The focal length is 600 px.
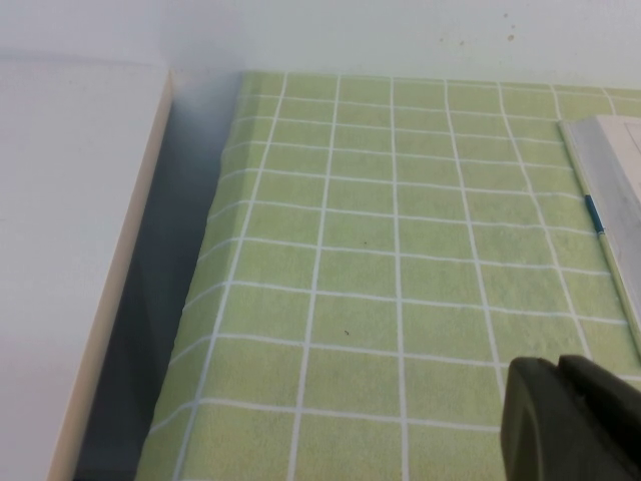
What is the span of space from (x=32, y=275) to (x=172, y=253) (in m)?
0.373

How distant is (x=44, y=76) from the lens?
0.571 meters

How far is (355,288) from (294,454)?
11.7 cm

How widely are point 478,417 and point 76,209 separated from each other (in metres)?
0.294

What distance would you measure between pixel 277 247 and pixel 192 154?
30.6 cm

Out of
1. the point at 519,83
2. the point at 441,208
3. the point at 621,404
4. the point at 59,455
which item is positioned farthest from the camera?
the point at 519,83

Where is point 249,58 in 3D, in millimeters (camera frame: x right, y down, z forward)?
(-64, -183, 584)

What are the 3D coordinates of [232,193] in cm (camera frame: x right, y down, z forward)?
(-6.0, -4.0, 43.4)

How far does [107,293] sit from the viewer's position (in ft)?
1.205

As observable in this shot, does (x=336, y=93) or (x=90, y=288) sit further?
(x=336, y=93)

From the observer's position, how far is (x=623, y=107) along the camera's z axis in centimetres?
56.4

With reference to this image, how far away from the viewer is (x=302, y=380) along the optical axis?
1.009 ft

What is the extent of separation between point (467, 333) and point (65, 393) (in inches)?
8.44

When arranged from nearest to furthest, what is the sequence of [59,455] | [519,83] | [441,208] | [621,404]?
[621,404] → [59,455] → [441,208] → [519,83]

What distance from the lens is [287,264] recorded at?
375 millimetres

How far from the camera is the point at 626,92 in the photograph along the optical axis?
1.934 feet

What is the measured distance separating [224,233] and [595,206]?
0.262 metres

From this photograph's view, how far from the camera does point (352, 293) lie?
36.0 centimetres

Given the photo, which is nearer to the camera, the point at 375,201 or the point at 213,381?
the point at 213,381

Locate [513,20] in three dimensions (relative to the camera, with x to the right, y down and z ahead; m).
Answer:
(0.178, -0.208, 0.554)

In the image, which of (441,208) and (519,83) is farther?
(519,83)

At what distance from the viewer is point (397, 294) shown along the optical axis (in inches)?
14.24

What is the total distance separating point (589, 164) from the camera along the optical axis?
18.74 inches
